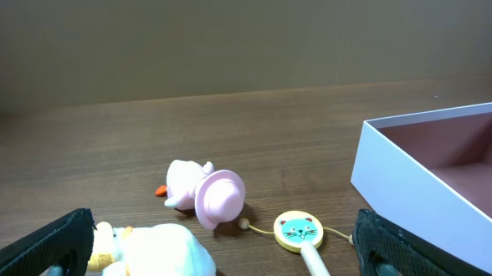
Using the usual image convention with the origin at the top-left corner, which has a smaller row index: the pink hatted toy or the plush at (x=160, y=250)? The pink hatted toy
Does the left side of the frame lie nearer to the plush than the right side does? Yes
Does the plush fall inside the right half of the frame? No
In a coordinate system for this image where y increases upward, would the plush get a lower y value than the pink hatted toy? Yes
